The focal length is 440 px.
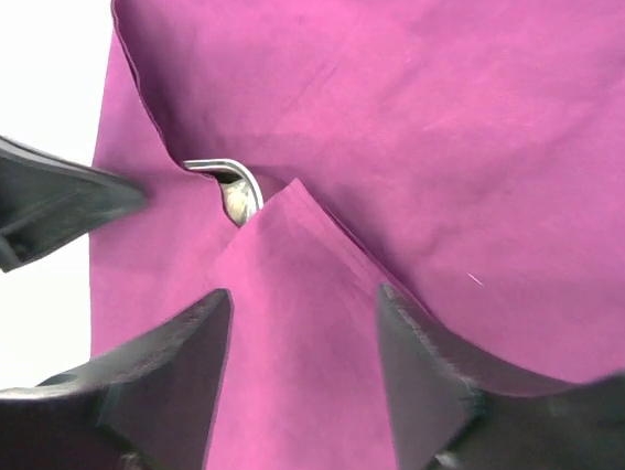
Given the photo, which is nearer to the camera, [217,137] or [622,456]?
[622,456]

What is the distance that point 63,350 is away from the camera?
1.385 ft

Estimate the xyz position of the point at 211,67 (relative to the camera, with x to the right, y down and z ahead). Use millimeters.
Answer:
(-70, -115, 302)

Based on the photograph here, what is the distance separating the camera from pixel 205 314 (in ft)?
0.385

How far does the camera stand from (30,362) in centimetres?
46.2

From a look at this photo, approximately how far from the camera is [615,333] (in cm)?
18.2

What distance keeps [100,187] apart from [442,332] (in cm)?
22.6

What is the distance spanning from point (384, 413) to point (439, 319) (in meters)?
0.057

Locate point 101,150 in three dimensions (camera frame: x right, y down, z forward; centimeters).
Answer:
(-14.2, -5.7, 29.4)

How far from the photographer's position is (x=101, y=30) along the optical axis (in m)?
0.370

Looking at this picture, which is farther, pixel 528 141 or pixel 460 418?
pixel 528 141

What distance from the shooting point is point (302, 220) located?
223 mm

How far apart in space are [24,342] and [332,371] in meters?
0.406

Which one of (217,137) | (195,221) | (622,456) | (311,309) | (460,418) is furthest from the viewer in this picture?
(217,137)

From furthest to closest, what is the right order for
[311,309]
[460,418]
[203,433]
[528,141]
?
1. [311,309]
2. [528,141]
3. [203,433]
4. [460,418]

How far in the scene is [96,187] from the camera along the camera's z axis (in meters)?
0.256

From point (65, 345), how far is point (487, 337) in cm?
39.1

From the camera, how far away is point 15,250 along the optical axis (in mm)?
238

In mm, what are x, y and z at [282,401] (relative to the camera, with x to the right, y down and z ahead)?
(-16, 89, 233)

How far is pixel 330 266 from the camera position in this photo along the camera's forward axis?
0.737 feet

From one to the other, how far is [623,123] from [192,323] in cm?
18.4

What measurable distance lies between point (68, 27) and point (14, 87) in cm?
11.0

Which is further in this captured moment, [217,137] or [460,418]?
[217,137]
